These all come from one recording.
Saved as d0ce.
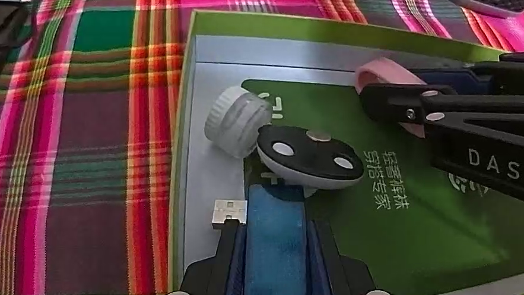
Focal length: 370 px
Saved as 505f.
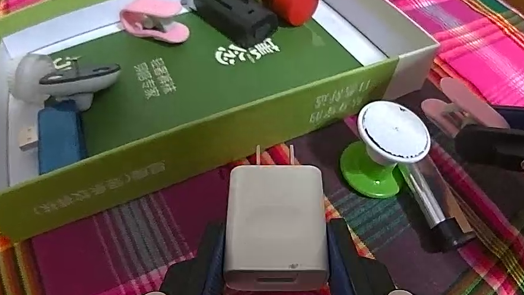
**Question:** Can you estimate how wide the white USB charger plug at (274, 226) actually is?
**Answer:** 3.1 cm

